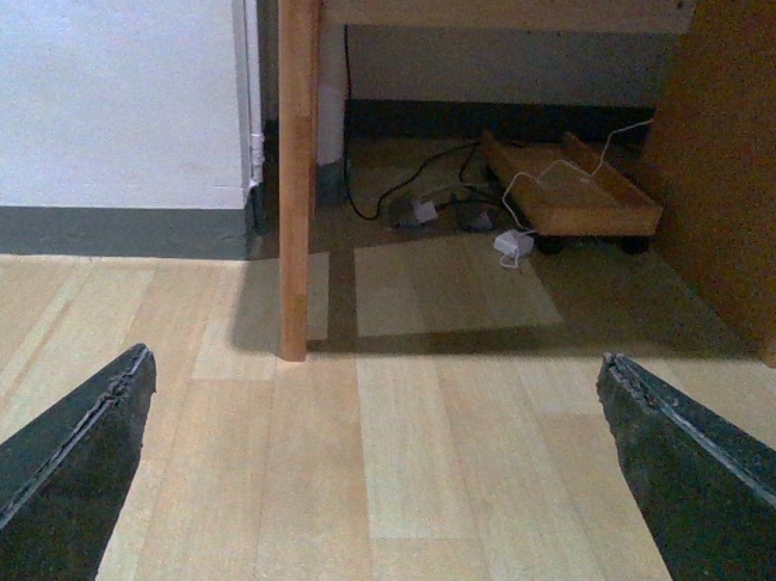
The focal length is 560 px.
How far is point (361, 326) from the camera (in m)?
0.913
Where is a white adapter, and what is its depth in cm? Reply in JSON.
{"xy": [512, 243], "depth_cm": 108.8}
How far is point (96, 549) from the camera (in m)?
0.082
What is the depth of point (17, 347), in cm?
85.9
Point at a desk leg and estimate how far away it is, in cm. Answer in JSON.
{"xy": [300, 55], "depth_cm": 61.9}
